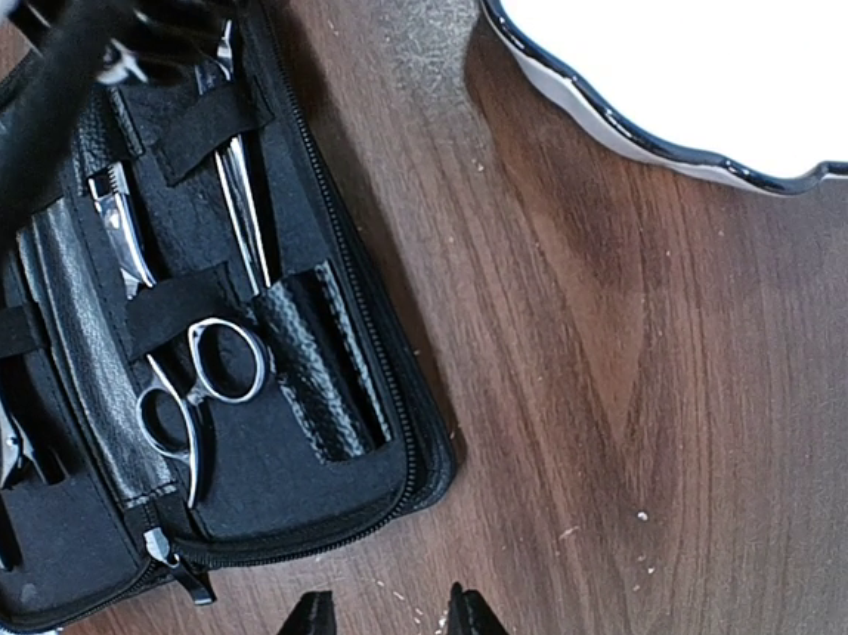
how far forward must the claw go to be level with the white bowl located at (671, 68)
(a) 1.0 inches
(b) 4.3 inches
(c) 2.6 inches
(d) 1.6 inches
(d) 1.6 inches
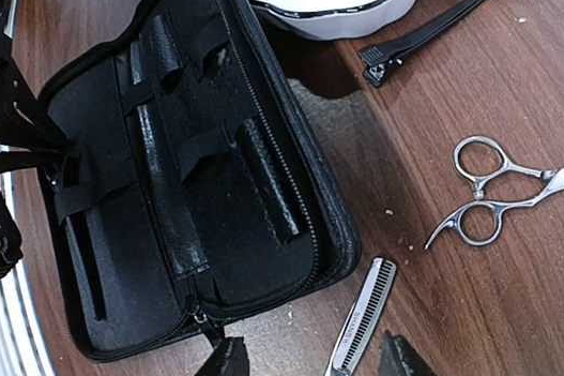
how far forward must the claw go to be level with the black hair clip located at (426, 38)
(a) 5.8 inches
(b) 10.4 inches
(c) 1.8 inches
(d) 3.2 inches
(a) 5.8 inches
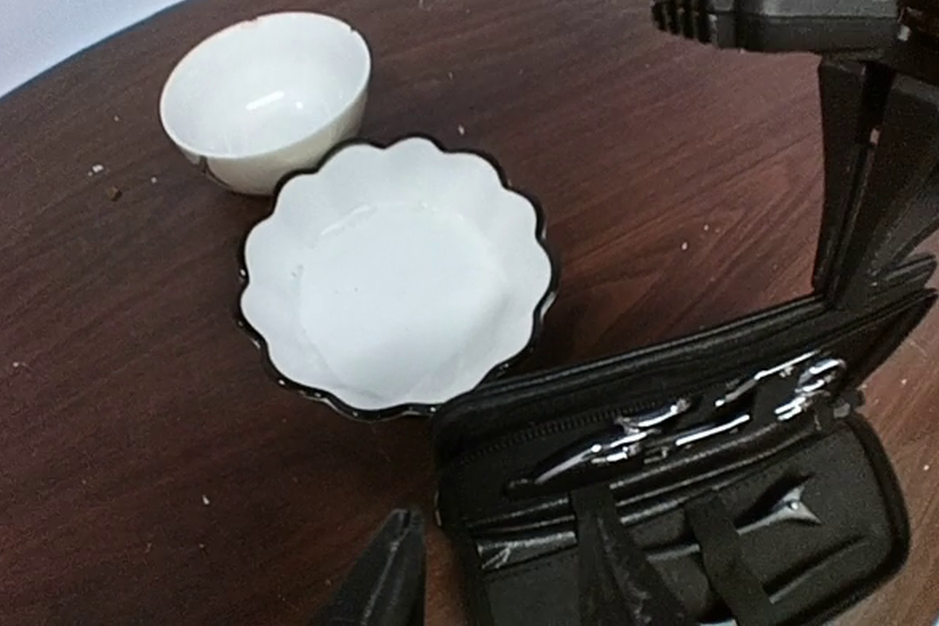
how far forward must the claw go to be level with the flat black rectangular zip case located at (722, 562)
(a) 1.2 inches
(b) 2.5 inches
(b) 2.5 inches
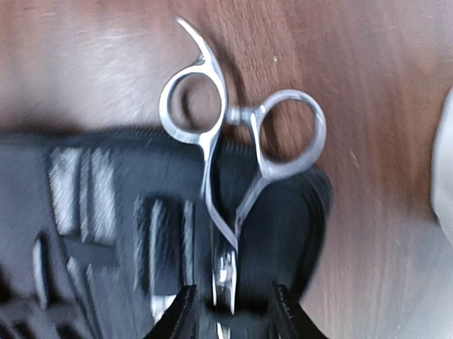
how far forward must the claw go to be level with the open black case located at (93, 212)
0.6 inches
